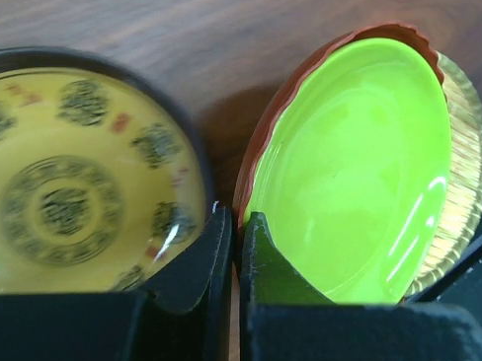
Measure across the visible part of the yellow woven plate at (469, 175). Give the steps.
Actual size ≈ 15.0 cm
Edges: (442, 275), (469, 80)
Size in pixels = sqrt((469 - 442)^2 + (275 - 80)^2) = 197 px
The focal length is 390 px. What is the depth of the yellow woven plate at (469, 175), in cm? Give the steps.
Distance from the camera = focal length * actual size / size in pixels = 390 * 15.0 / 197 = 29.7 cm
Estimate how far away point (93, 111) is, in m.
0.188
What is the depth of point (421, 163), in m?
0.216
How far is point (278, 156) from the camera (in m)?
0.156
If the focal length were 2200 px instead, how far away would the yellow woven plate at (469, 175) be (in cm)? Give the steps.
Distance from the camera = focal length * actual size / size in pixels = 2200 * 15.0 / 197 = 167.5 cm
